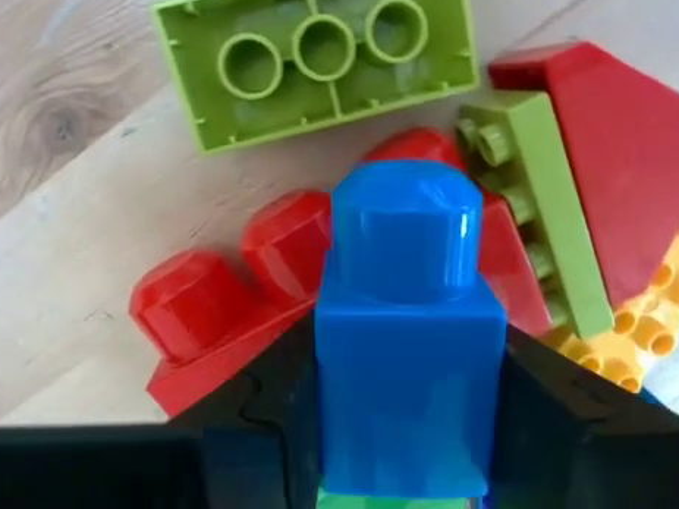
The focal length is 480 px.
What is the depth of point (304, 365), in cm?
7.6
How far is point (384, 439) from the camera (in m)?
0.084
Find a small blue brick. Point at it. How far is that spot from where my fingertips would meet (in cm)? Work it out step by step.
Where the fingertips would meet: pixel (400, 332), depth ~ 11.0 cm
Small blue brick: pixel (409, 319), depth ~ 7.8 cm
Ahead = object depth - fingertip depth = 7.8 - 11.0 = -3.2 cm
Right of the fingertips ~ -0.1 cm
Down from the fingertips ~ -0.8 cm
Total distance = sqrt(ahead**2 + right**2 + down**2) = sqrt((-3.2)**2 + (-0.1)**2 + (-0.8)**2) = 3.3 cm
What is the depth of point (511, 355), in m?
0.080
